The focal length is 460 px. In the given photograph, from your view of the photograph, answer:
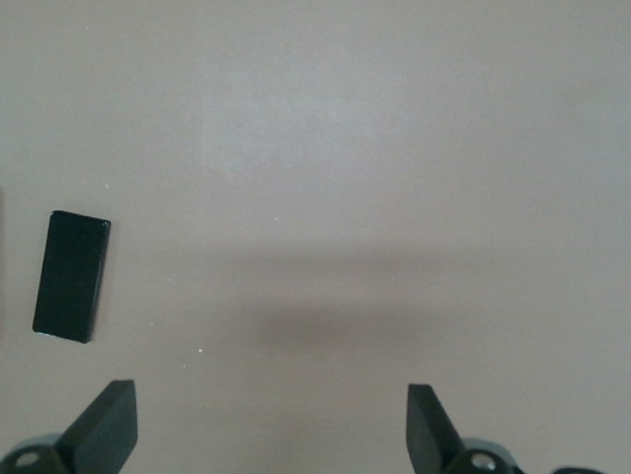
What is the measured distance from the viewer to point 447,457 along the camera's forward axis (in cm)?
11.5

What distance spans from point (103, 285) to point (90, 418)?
1.623ft

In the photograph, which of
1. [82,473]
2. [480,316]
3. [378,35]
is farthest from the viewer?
[480,316]

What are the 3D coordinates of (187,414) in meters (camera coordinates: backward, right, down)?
(-0.596, -0.165, 0.229)

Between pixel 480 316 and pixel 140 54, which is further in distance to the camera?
pixel 480 316

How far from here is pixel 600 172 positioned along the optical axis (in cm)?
55.5

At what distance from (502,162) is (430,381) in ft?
0.935

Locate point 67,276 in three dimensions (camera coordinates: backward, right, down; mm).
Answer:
(-560, -305, 48)

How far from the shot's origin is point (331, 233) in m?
0.565

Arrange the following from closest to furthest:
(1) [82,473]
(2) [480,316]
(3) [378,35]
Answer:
(1) [82,473] < (3) [378,35] < (2) [480,316]

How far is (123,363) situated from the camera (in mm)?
588

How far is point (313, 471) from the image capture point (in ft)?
1.988

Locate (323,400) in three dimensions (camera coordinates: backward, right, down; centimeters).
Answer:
(-59.3, 1.1, 20.8)

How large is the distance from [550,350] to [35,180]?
67.5 cm

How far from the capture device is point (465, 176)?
555mm

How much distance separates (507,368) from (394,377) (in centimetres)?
14.3

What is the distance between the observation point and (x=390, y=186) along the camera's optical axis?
55.7cm

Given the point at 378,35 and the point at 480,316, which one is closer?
the point at 378,35

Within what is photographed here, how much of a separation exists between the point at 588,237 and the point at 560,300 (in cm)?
8.5

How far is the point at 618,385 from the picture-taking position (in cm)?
59.0

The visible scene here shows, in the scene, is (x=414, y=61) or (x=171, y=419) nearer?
(x=414, y=61)

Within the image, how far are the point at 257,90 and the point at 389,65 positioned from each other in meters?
0.159

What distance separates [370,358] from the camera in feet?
1.921
